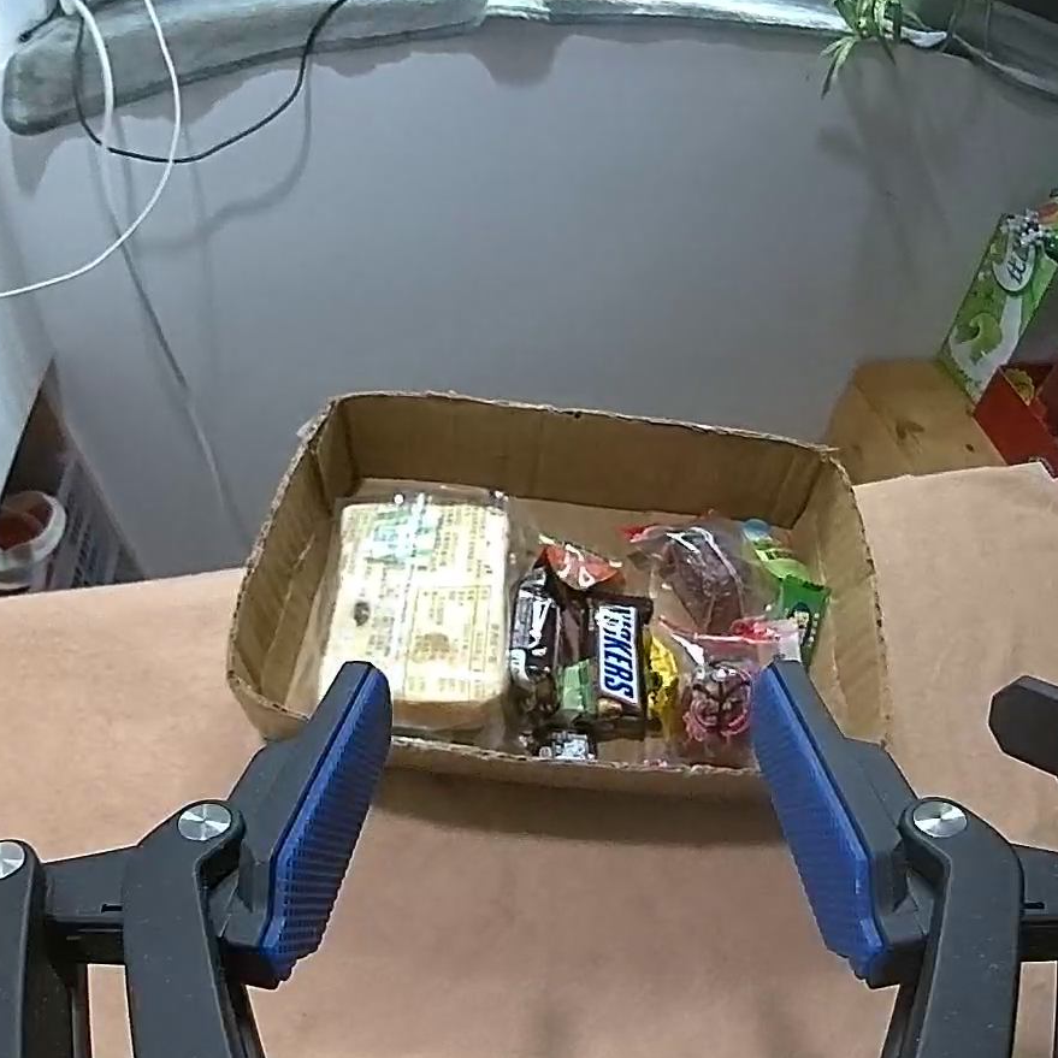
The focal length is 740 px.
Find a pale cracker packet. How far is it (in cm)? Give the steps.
Location: (419, 612)
Edges: (329, 606), (506, 615)
Size in pixels = √((506 - 329)² + (615 - 606)²) = 177 px
Actual size ≈ 7.6 cm
Depth = focal length · actual size / size in pixels = 740 · 7.6 / 177 = 31.8 cm
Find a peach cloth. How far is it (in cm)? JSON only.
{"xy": [563, 985], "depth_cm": 23.9}
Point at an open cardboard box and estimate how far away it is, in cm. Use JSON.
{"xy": [864, 600], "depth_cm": 30.4}
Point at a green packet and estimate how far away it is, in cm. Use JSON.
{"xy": [798, 600], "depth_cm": 33.5}
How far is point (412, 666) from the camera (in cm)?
28.5
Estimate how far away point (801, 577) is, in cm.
35.1
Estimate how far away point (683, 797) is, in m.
0.30
